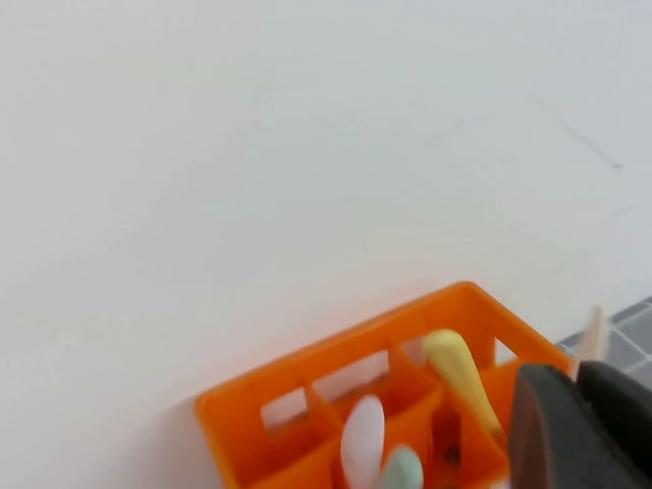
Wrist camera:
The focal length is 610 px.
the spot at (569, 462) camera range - 77 mm
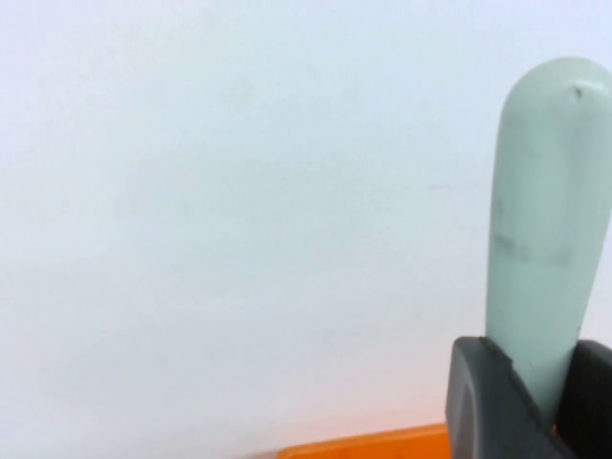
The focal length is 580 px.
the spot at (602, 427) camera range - 97 mm
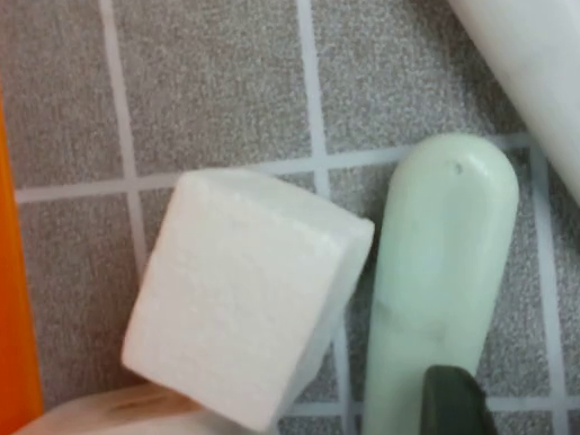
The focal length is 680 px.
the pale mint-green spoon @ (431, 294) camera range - 126 mm
